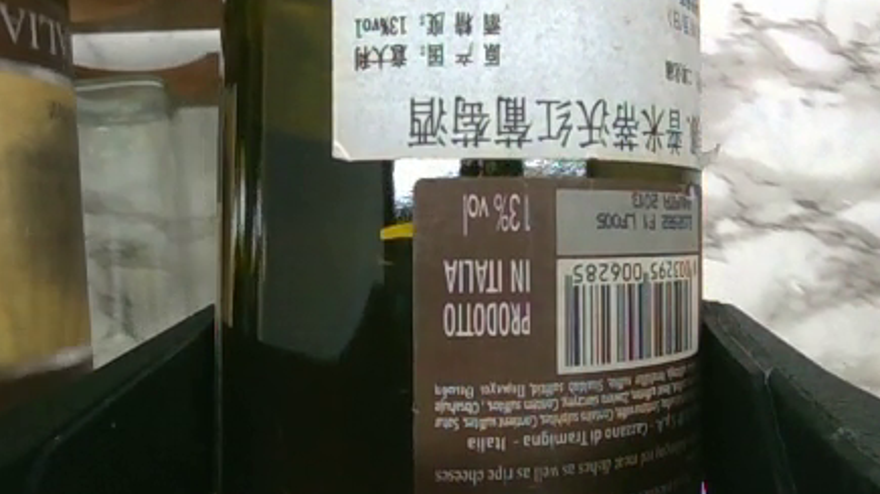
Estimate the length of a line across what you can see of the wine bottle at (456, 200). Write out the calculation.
True span ≈ 6.4 cm
Edges: (223, 200), (698, 200)
Span in pixels = 698 − 223 = 475 px
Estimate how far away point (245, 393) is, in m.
0.112
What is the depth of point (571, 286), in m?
0.106
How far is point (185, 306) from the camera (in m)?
0.437
